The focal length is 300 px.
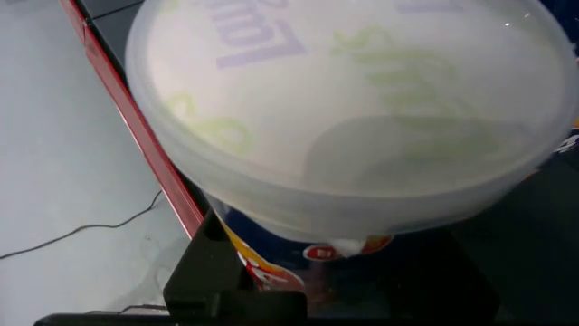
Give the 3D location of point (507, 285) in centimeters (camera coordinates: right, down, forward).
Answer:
(15.9, 8.9, 21.9)

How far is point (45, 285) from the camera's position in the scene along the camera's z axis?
3.488 feet

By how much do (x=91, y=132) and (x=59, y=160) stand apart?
17.3 cm

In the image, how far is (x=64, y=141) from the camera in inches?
50.97

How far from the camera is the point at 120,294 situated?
103.4 cm

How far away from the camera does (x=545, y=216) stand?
9.73 inches

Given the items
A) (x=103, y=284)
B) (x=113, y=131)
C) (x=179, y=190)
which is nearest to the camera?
(x=179, y=190)

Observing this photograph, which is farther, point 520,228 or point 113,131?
point 113,131

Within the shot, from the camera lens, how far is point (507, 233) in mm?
240

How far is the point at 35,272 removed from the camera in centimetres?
108.5

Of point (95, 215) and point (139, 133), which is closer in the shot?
point (139, 133)

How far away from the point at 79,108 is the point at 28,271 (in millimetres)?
696

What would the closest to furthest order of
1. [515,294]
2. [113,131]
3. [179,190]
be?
[515,294] < [179,190] < [113,131]

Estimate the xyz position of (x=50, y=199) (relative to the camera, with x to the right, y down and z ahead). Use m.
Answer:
(-0.957, 0.144, 1.201)

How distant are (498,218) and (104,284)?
121.3 centimetres

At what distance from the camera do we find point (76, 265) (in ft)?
3.58

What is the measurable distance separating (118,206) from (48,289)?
1.144 ft

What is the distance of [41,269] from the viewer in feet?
3.58

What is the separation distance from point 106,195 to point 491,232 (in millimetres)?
1311

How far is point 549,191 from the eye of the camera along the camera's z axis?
0.852 feet

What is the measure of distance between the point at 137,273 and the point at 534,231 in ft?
3.79

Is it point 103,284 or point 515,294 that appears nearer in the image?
point 515,294

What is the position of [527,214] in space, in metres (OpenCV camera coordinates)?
(0.197, 0.042, 0.248)
